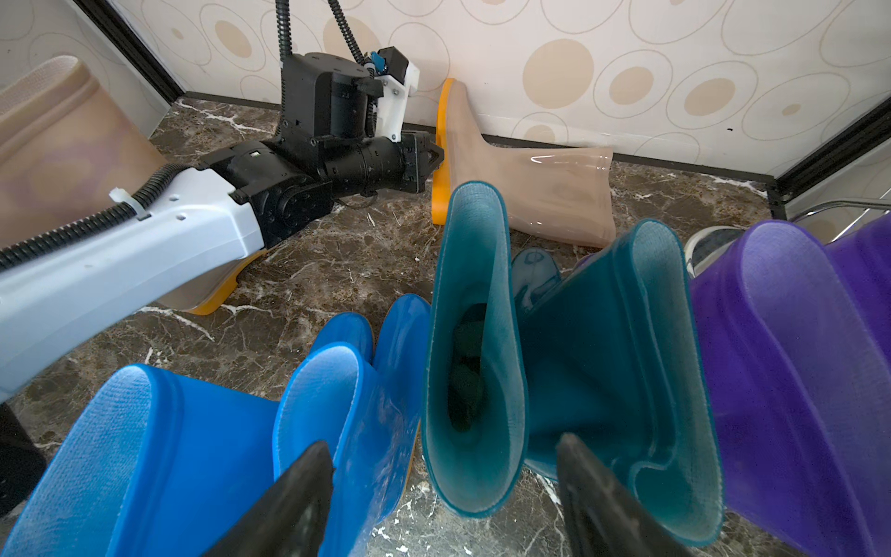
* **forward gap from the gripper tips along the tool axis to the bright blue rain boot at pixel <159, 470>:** 3.3 cm
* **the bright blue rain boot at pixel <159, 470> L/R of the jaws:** Left
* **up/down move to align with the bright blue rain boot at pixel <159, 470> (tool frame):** 6.0 cm down
